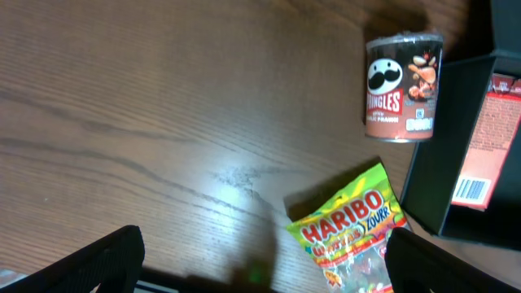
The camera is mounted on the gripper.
length the chip can at (404,55) please
[millimeters] Just the number. Answer: 102
